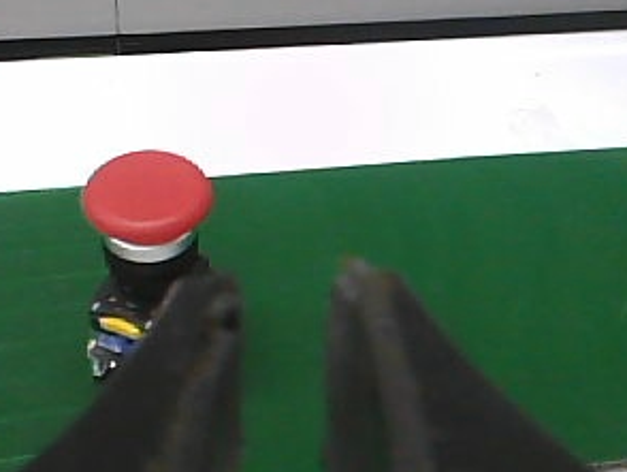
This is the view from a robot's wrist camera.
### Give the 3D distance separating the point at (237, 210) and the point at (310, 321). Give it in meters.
0.063

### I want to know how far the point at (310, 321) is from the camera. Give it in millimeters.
375

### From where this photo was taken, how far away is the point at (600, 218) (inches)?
16.6

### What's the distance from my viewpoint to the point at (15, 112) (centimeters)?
56.2

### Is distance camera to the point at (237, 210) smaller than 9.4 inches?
nope

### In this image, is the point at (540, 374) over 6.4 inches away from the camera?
yep

